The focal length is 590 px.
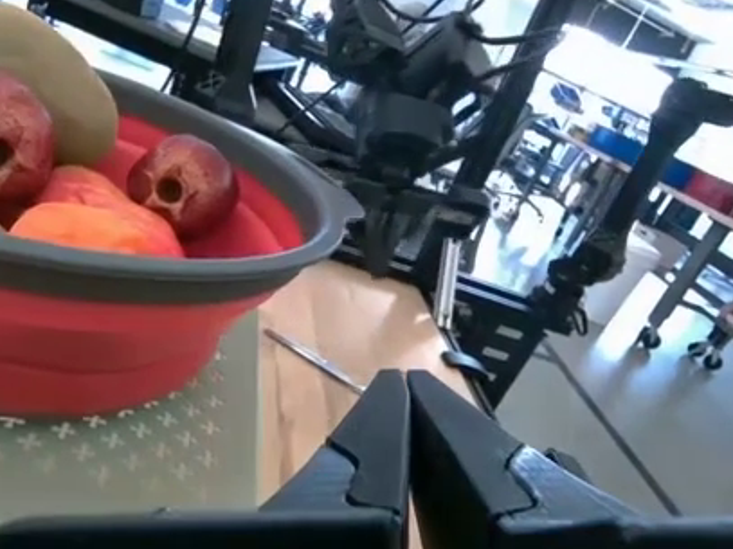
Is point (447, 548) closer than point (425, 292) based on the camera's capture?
Yes

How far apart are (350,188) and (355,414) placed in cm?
41.0

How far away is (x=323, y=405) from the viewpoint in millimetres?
523

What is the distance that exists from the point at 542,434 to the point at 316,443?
229.3 cm

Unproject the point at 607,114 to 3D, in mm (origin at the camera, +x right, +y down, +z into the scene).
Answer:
(1932, -1284, 4758)

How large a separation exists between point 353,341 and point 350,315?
0.059 meters

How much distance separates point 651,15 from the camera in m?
4.792

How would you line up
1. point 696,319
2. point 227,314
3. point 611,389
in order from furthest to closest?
point 696,319
point 611,389
point 227,314

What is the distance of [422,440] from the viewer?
8.5 cm

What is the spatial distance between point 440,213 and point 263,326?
0.718 ft

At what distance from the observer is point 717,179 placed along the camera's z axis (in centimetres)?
392.9

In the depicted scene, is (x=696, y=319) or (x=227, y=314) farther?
(x=696, y=319)

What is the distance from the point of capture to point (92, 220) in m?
0.161

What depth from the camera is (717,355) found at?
4.305 meters

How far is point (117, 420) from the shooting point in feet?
0.657

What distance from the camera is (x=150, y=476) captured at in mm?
184

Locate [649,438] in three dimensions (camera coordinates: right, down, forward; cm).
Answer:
(142.0, 82.6, 294.7)

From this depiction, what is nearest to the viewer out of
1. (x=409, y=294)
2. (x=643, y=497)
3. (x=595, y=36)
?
(x=409, y=294)

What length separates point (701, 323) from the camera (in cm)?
437.2

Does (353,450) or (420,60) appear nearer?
(353,450)

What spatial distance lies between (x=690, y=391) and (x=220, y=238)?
14.011 feet

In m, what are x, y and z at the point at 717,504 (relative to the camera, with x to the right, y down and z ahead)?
(1.582, 1.041, 2.635)

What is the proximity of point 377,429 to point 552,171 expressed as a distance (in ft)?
16.743
